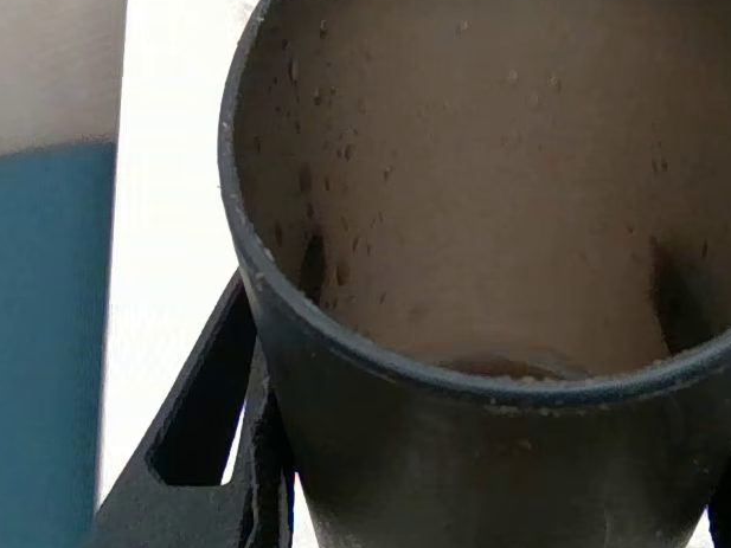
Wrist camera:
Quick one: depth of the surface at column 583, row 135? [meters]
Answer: Looks like 0.131 meters.
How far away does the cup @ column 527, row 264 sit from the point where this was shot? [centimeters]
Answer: It's roughly 15.2 centimeters from the lens.
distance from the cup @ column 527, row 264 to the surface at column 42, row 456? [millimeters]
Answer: About 474 millimeters, straight-line.
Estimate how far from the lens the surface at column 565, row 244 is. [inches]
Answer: Looks like 5.7 inches.
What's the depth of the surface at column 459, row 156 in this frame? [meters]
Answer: It's 0.139 meters away.
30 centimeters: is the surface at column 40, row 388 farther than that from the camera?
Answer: Yes.
